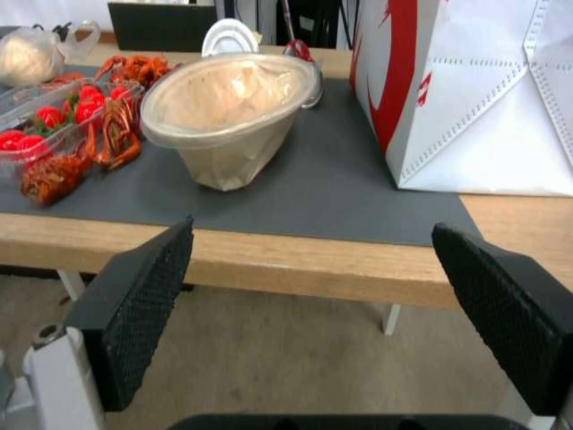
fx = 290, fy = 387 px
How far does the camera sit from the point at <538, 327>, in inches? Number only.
2.8
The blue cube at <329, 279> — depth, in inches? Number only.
blue cube not found
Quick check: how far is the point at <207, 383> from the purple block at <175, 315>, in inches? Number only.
not in frame
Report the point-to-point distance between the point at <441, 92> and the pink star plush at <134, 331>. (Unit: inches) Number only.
not in the image
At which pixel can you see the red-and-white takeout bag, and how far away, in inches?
<477, 89>, 9.8in
